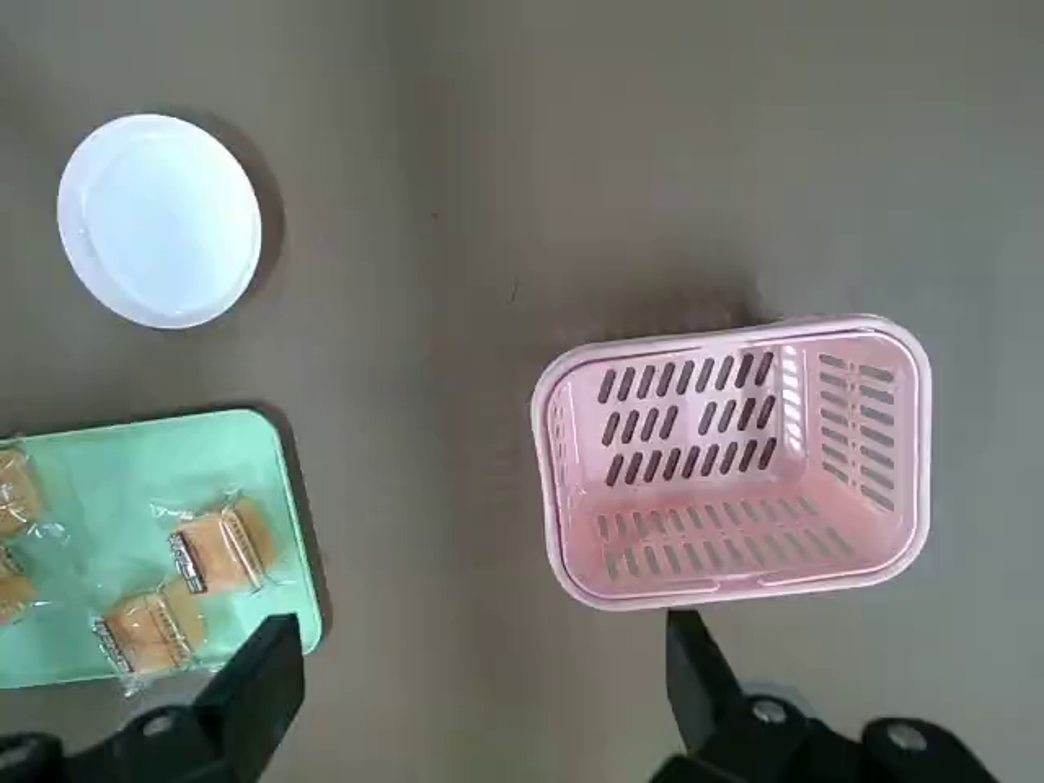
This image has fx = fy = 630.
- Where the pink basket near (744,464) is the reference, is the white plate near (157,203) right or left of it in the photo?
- Left
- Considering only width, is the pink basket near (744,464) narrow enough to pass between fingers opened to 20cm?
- Nope
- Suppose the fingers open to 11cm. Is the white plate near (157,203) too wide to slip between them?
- Yep
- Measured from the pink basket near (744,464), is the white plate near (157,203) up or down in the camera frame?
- Up
